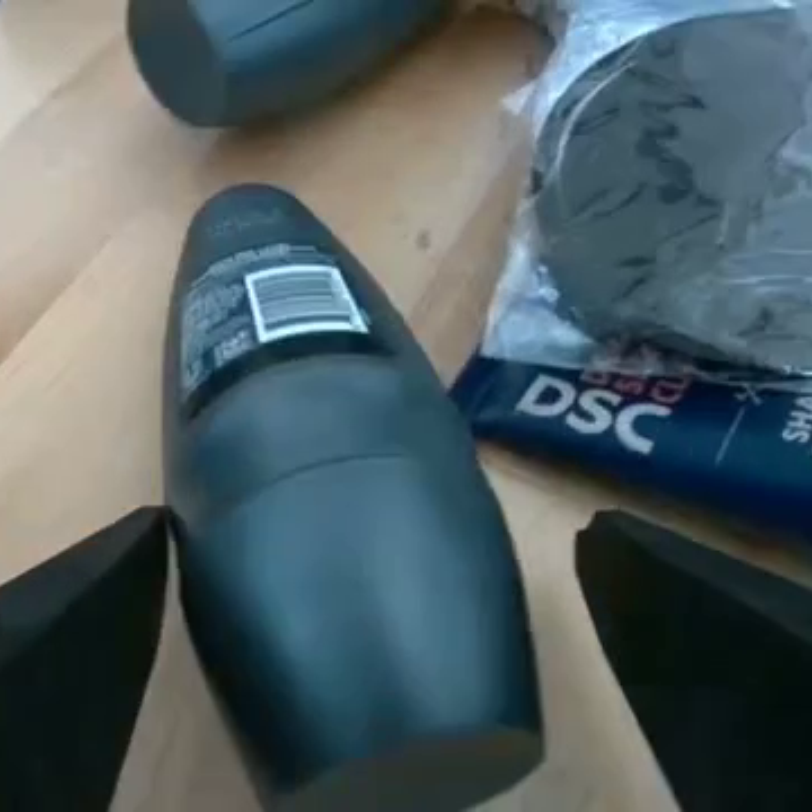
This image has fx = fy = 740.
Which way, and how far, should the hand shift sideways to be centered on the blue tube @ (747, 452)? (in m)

0.057 m to the right.

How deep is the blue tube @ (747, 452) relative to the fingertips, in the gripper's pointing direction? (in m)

0.005 m.

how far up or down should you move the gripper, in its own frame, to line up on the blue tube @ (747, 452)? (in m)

0.011 m up.

